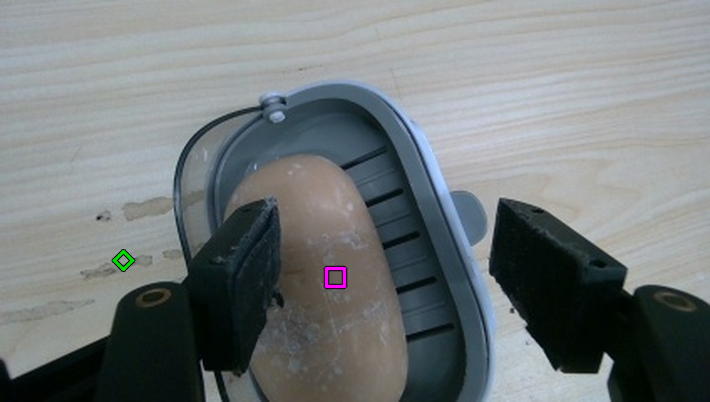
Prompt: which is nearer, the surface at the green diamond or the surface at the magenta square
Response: surface at the magenta square

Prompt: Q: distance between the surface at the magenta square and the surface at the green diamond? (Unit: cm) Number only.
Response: 11

